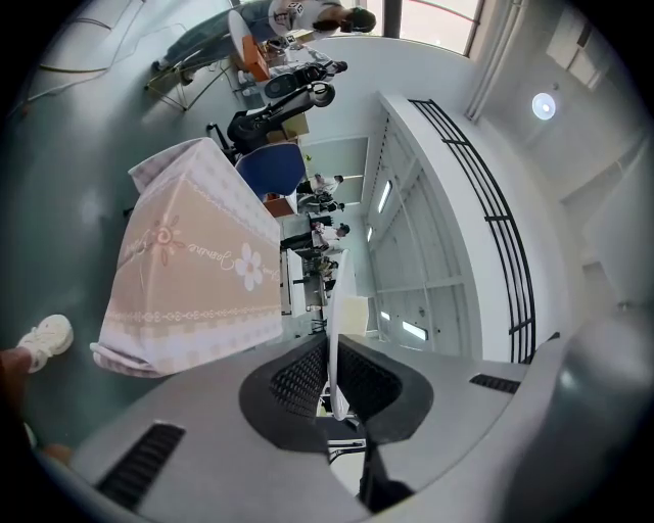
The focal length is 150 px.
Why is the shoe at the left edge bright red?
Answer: It isn't red, the shoe at the left edge is white.
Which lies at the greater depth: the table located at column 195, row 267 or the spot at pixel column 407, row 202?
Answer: The spot at pixel column 407, row 202
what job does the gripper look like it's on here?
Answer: Unclear, maybe approaching the cloth-covered table
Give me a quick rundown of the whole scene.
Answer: Sideways fisheye view of a large indoor workspace with a grey-green floor and white walls. A table draped in a pink and white floral cloth sits near the gripper, with a blue chair and black equipment beyond it. Several people are further back, and there's a black railing along a raised white level.
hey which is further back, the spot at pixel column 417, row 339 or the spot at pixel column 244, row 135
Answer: The spot at pixel column 417, row 339
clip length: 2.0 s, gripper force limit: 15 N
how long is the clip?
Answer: 2.0 s
